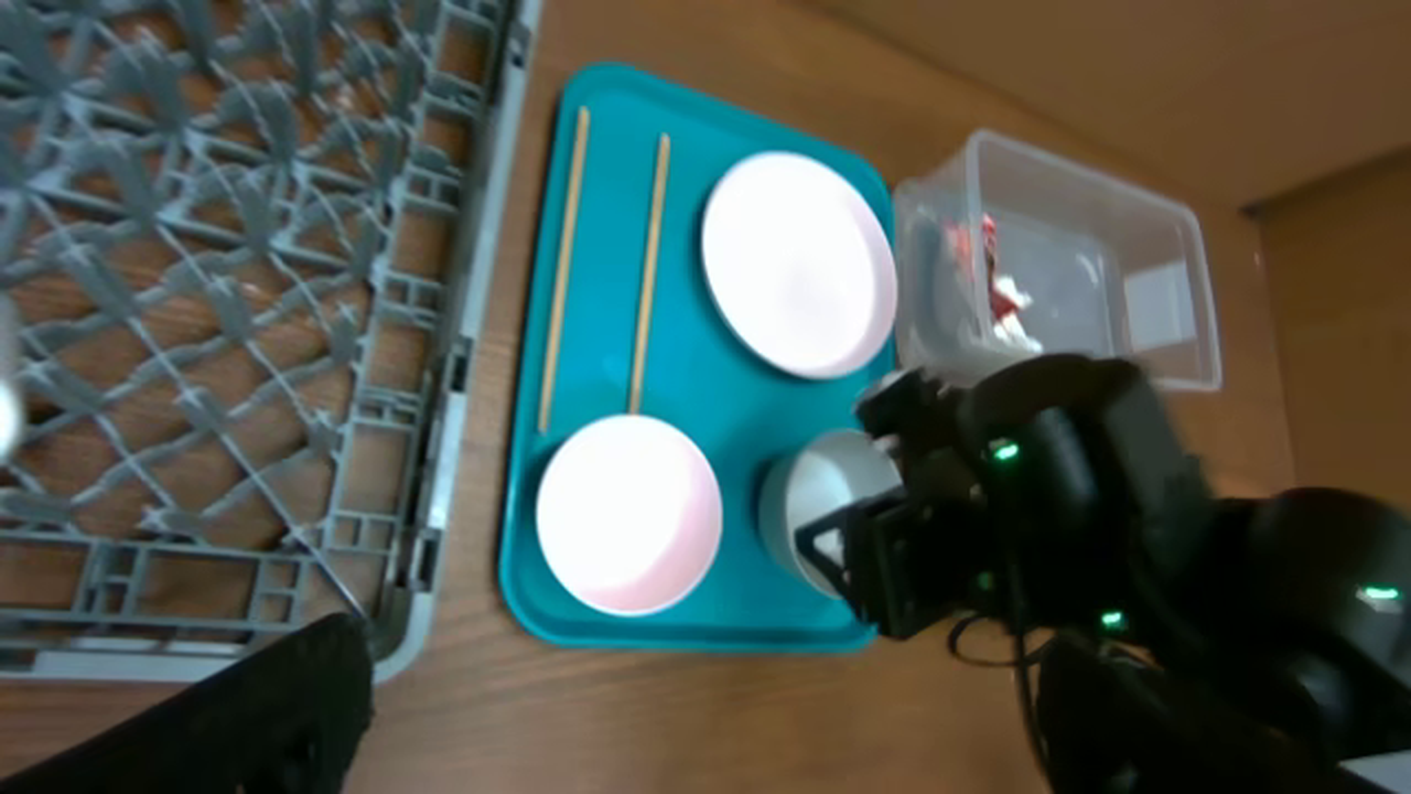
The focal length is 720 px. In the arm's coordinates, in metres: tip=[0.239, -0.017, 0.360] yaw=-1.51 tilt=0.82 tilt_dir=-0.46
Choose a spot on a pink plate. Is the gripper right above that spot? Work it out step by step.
Pink plate: at (629, 492)
Where the gripper would land: (426, 588)
Error right in the image ≈ 0.129 m
Error up in the image ≈ 0.057 m
Image right, in the arm's axes = (cos(yaw), sin(yaw)) = (cos(-1.51), sin(-1.51)) = (0.061, -0.998)
Image up, in the arm's axes = (-sin(yaw), cos(yaw)) = (0.998, 0.061)
Move = error right · image right + error up · image up = 0.129 · (0.061, -0.998) + 0.057 · (0.998, 0.061) = (0.065, -0.125) m
New position = tip + move = (0.239, -0.017) + (0.065, -0.125) = (0.304, -0.142) m
Length of the move = √(0.065² + (-0.125)²) = 0.141 m
Lined up (within 0.02 m)? 0.141 ≥ 0.02, so no
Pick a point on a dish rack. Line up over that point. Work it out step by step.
Dish rack: at (256, 146)
Where the gripper would land: (426, 588)
Error right in the image ≈ -0.104 m
Error up in the image ≈ 0.244 m
Image right, in the arm's axes = (cos(yaw), sin(yaw)) = (cos(-1.51), sin(-1.51)) = (0.061, -0.998)
Image up, in the arm's axes = (-sin(yaw), cos(yaw)) = (0.998, 0.061)
Move = error right · image right + error up · image up = -0.104 · (0.061, -0.998) + 0.244 · (0.998, 0.061) = (0.237, 0.119) m
New position = tip + move = (0.239, -0.017) + (0.237, 0.119) = (0.476, 0.102) m
Length of the move = √(0.237² + 0.119²) = 0.265 m
Already lined up (within 0.02 m)? 0.265 ≥ 0.02, so no
